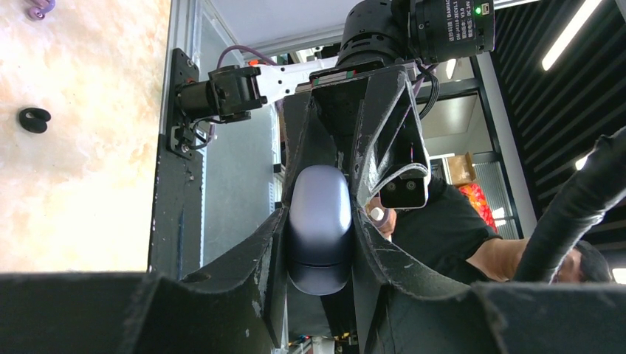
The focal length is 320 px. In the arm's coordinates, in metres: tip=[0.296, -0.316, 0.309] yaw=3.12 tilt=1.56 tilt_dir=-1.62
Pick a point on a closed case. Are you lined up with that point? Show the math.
Closed case: pixel (319, 229)
Going straight down, the gripper lands: left of the image
Gap right in the image ~ -0.023 m (measured parallel to the ground, though from here the point appears right of the landing spot)
Gap up in the image ~ -0.019 m
Image right, in the arm's axes = (cos(yaw), sin(yaw)) = (cos(3.12), sin(3.12)) = (-1.000, 0.022)
Image up, in the arm's axes = (-sin(yaw), cos(yaw)) = (-0.022, -1.000)
Move = gap right * image right + gap up * image up = -0.023 * (-1.000, 0.022) + (-0.019) * (-0.022, -1.000) = (0.023, 0.018) m
Goal = tip + move = (0.296, -0.316) + (0.023, 0.018) = (0.319, -0.298) m
Distance to move = sqrt(0.023**2 + 0.018**2) = 0.029 m
Lined up (within 0.02 m)? 0.029 >= 0.02, so no
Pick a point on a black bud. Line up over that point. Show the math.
Black bud: pixel (34, 118)
Going straight down, the gripper lands: left of the image
Gap right in the image ~ -0.006 m (measured parallel to the ground, though from here the point appears right of the landing spot)
Gap up in the image ~ 0.158 m
Image right, in the arm's axes = (cos(yaw), sin(yaw)) = (cos(3.12), sin(3.12)) = (-1.000, 0.022)
Image up, in the arm's axes = (-sin(yaw), cos(yaw)) = (-0.022, -1.000)
Move = gap right * image right + gap up * image up = -0.006 * (-1.000, 0.022) + 0.158 * (-0.022, -1.000) = (0.003, -0.158) m
Goal = tip + move = (0.296, -0.316) + (0.003, -0.158) = (0.299, -0.474) m
Distance to move = sqrt(0.003**2 + (-0.158)**2) = 0.158 m
Lined up to begin with (within 0.02 m)? 0.158 >= 0.02, so no
